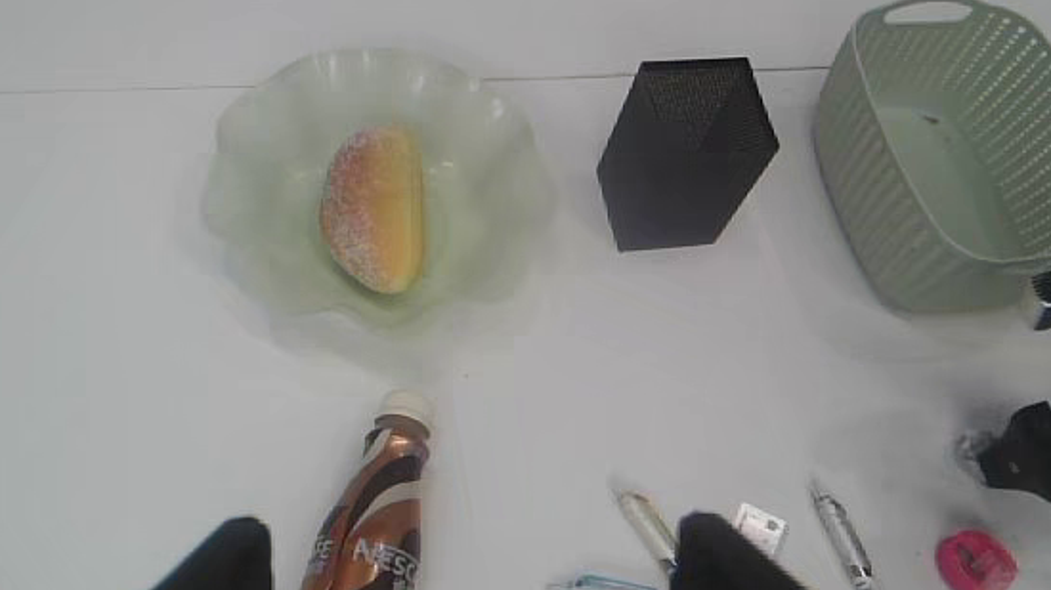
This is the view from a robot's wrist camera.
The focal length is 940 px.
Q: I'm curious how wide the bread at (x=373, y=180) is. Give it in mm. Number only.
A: 63
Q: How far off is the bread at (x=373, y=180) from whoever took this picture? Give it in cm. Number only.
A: 57.5
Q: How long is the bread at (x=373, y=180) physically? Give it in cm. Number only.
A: 10.4
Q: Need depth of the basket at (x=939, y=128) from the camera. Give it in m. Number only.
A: 0.725
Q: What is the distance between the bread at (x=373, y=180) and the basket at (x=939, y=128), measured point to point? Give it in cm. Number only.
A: 45.0
